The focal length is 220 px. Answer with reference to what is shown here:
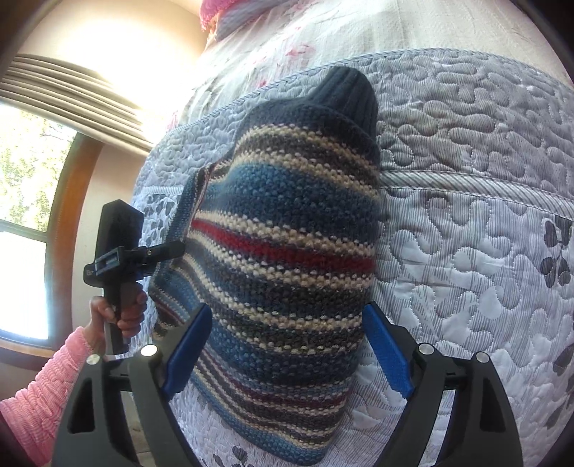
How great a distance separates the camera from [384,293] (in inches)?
5.96

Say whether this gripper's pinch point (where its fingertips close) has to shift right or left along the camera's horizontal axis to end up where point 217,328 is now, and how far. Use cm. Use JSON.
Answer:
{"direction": "left", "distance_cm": 4.7}

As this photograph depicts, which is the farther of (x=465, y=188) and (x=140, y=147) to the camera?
(x=140, y=147)

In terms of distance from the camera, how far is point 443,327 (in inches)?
4.60

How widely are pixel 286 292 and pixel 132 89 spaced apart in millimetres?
1340

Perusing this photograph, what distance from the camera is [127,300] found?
0.233 metres

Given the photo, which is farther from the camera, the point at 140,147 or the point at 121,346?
the point at 140,147

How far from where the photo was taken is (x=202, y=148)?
0.360 metres

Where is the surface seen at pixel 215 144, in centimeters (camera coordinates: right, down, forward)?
(-12.4, -17.2, 33.7)

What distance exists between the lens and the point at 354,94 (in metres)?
0.124

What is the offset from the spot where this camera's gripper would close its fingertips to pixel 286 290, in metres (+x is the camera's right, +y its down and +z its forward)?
(-0.002, -0.013, -0.016)

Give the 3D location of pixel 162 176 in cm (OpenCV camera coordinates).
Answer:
(-27.1, -14.9, 40.7)

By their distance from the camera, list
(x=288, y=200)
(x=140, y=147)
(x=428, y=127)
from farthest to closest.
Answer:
(x=140, y=147)
(x=428, y=127)
(x=288, y=200)

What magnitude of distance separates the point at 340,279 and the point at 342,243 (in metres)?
0.020

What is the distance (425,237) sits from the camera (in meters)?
0.138

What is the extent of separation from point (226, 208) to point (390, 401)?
182 millimetres

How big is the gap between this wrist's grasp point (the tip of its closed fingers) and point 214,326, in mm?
53

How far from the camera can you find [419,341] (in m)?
0.125

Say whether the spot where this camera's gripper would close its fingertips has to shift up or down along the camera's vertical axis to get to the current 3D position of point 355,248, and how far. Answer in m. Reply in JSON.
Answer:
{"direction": "up", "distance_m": 0.034}

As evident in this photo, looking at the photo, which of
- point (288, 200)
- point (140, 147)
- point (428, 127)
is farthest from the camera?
point (140, 147)

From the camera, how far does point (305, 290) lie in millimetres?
114

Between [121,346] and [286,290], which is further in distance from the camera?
[121,346]

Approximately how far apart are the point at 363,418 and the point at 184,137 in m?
0.538

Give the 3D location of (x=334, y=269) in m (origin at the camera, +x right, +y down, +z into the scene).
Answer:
(0.025, 0.014, 0.116)

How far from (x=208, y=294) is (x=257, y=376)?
6.4 centimetres

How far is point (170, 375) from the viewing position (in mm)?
62

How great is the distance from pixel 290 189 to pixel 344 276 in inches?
2.18
